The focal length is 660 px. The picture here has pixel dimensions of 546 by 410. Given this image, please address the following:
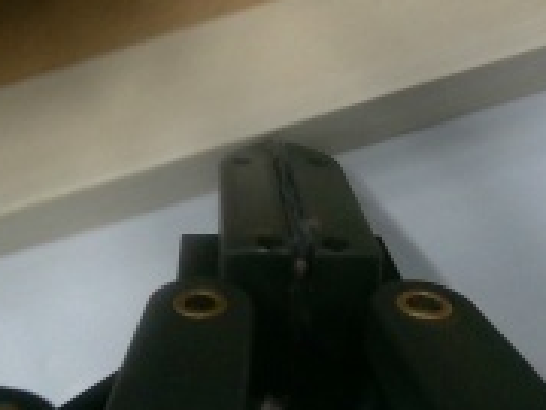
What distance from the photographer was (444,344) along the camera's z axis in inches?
2.71

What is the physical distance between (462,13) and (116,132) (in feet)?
0.23

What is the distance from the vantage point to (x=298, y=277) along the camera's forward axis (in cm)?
7.9

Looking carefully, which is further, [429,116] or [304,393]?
[429,116]

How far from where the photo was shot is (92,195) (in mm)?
124

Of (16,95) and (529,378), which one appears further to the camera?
(16,95)

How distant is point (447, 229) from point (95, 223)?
7.4 cm

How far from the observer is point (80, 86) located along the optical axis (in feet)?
0.46

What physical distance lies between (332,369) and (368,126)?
0.191ft

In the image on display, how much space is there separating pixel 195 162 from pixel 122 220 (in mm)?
30

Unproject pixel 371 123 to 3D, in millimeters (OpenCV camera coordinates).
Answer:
(18, -16, 127)

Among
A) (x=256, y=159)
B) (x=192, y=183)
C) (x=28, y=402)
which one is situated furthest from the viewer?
(x=192, y=183)

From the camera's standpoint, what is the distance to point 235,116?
0.12 meters

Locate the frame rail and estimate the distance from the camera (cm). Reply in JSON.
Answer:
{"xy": [250, 95], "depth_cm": 12.2}

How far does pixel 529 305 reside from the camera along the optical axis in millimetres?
137

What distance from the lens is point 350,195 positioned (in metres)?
0.09

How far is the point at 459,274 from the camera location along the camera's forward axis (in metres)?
0.14

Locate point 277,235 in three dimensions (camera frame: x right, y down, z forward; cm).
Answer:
(0.0, 0.4, 8.2)
